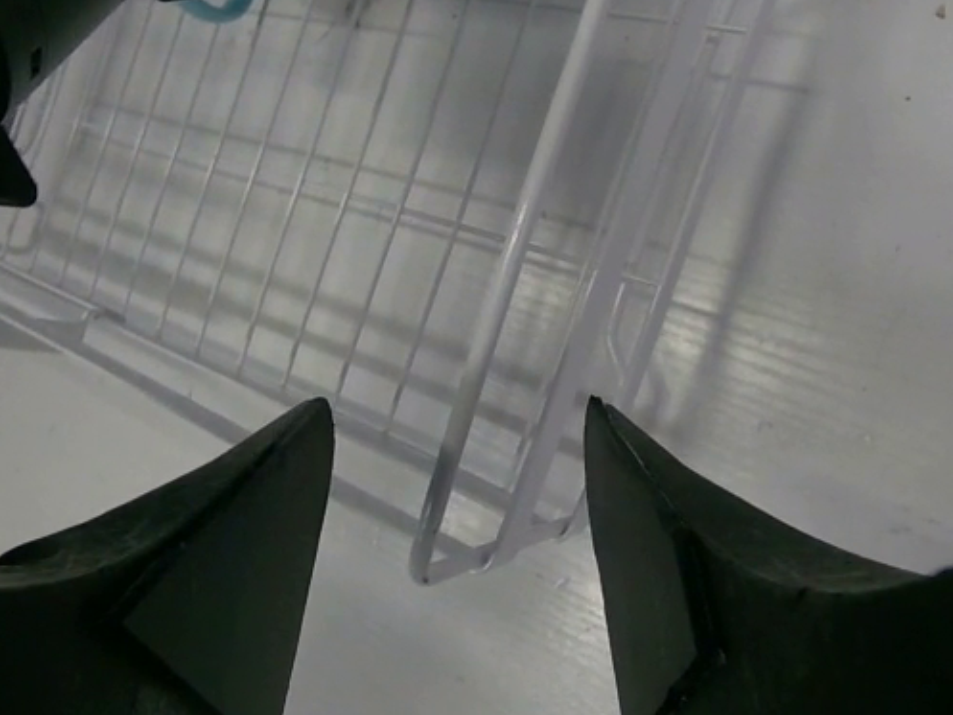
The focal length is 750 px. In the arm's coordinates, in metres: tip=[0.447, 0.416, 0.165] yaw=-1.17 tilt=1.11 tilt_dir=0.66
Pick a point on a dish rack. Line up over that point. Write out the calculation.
Dish rack: at (395, 196)
Spot straight below the gripper: (656, 437)
Error right in the image ≈ -0.112 m
Error up in the image ≈ 0.108 m
Image right, in the arm's axes = (cos(yaw), sin(yaw)) = (cos(-1.17), sin(-1.17)) = (0.390, -0.921)
Image up, in the arm's axes = (-sin(yaw), cos(yaw)) = (0.921, 0.390)
Move = error right · image right + error up · image up = -0.112 · (0.390, -0.921) + 0.108 · (0.921, 0.390) = (0.056, 0.145) m
Target = tip + move = (0.447, 0.416) + (0.056, 0.145) = (0.503, 0.561) m
Distance to move = √(0.056² + 0.145²) = 0.155 m
Already lined up (within 0.02 m)? 0.155 ≥ 0.02, so no
